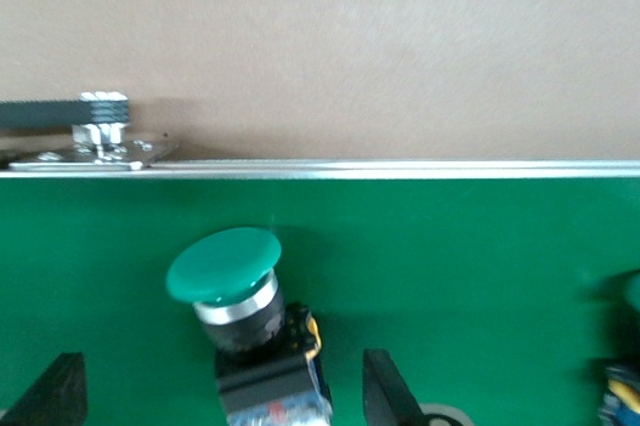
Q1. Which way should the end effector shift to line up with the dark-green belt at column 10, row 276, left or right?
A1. I'd say left.

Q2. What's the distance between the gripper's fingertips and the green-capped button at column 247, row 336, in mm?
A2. 19mm away.

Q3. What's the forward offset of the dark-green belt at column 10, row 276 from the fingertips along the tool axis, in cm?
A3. About 1.5cm, forward only.

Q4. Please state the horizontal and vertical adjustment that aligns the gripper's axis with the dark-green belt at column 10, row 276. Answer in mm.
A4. Shift 83mm left and 26mm up.

